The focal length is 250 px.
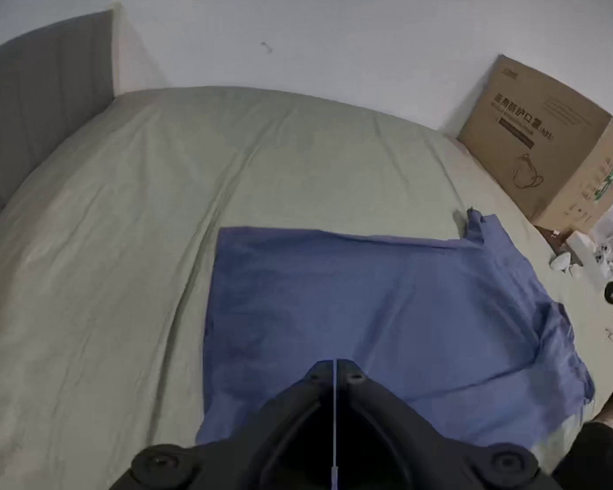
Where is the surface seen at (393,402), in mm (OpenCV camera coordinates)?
(27, 52, 68)

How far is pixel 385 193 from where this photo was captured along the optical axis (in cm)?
47.9

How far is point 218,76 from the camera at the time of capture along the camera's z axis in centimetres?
79.0

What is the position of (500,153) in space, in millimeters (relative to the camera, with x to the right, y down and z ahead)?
(765, -386, 766)

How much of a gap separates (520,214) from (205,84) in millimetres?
1231

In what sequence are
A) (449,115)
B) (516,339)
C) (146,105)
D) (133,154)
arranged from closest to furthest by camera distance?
1. (516,339)
2. (133,154)
3. (146,105)
4. (449,115)

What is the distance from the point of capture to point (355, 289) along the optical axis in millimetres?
307

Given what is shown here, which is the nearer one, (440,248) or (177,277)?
(177,277)

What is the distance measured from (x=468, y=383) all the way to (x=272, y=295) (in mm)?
268

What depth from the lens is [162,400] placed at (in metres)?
0.179

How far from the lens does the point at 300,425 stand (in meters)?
0.065

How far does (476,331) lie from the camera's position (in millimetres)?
291

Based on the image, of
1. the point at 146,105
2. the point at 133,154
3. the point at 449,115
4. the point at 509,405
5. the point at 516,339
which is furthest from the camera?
the point at 449,115

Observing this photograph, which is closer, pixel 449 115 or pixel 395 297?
pixel 395 297

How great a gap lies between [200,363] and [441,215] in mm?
501

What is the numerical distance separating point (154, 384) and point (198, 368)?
0.049 meters

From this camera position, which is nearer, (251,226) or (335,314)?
(335,314)

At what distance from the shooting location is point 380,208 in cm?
44.1

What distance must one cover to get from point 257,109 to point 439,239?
1.973 feet

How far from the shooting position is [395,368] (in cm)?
24.3

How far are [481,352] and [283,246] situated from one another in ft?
1.030

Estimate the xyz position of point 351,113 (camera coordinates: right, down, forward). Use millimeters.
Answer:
(150, -472, 809)

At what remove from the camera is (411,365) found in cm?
24.7
